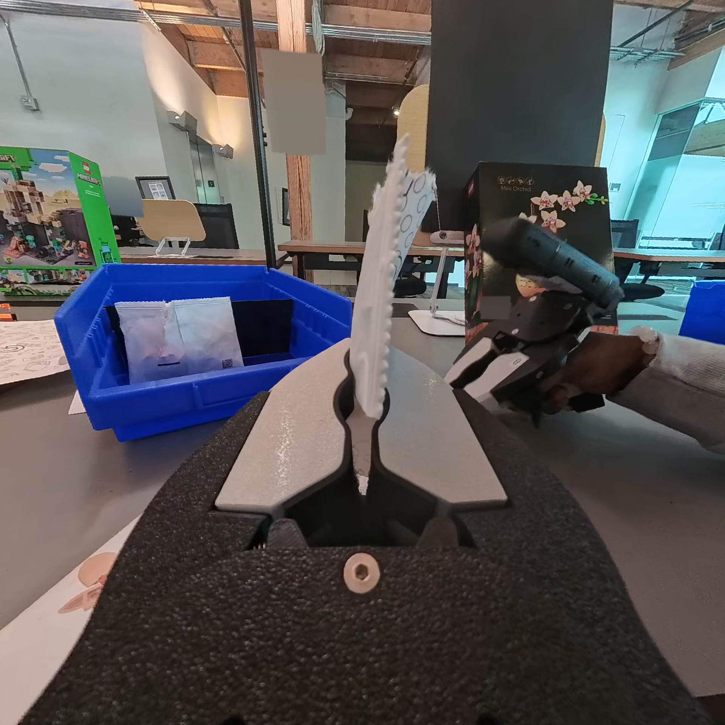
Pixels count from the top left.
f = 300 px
[request] How far back from the lens is the green box at column 47, row 219? Answer in a sentence.
[reply] Seen from the camera, the green box at column 47, row 219 lies at a depth of 59.9 centimetres.
[request] How far back from the lens is the torn white paper bag at column 386, row 282? Answer in a sentence.
[reply] Seen from the camera, the torn white paper bag at column 386, row 282 lies at a depth of 7.5 centimetres.
[request] How far back from the lens is the blue bin at column 196, row 396? Answer in a sentence.
[reply] Seen from the camera, the blue bin at column 196, row 396 lies at a depth of 23.2 centimetres.
[request] How far back from the lens is pixel column 542, row 587? Answer in a sentence.
[reply] Seen from the camera, pixel column 542, row 587 lies at a depth of 4.8 centimetres.
[request] How far back from the lens is the black orchid box at column 537, row 204? Answer in a sentence.
[reply] Seen from the camera, the black orchid box at column 537, row 204 lies at a depth of 43.1 centimetres.
